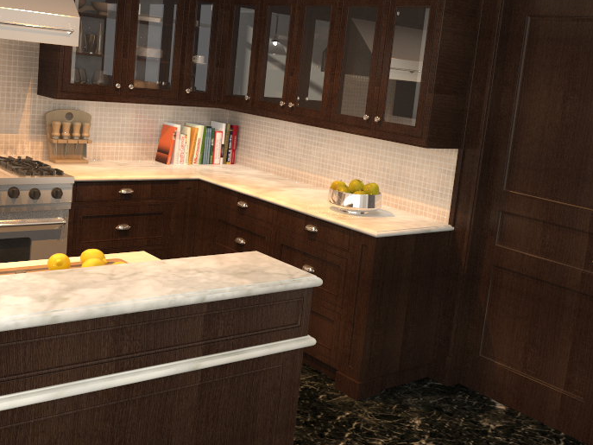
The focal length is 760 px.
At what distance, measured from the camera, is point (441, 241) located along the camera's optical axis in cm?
425

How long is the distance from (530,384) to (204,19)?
125 inches

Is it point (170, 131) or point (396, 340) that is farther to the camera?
point (170, 131)

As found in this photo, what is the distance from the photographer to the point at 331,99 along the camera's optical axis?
4.55m

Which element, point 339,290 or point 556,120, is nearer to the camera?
point 556,120

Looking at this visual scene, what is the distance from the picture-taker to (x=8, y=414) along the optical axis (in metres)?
1.74

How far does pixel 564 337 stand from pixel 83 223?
9.35 ft

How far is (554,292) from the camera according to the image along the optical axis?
12.8ft

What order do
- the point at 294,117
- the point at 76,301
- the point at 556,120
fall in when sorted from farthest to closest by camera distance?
the point at 294,117 → the point at 556,120 → the point at 76,301

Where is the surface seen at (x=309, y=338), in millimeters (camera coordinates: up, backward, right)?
(-342, -2277, 39)

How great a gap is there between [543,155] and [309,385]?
5.73 ft

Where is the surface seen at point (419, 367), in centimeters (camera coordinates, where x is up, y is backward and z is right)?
(-83, -439, 71)

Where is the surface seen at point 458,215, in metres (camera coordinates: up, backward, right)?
(0.04, -4.23, 0.91)

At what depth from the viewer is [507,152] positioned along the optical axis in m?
4.06

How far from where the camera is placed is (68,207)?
179 inches

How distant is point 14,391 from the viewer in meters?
1.73

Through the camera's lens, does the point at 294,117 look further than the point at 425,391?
Yes

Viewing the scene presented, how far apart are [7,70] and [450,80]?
2750 millimetres

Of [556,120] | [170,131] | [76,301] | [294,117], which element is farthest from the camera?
[170,131]

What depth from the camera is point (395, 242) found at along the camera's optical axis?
3.99 metres

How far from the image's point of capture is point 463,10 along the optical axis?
3.96 metres

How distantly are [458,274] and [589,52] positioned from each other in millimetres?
1369

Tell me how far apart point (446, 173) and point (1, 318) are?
3.04 meters
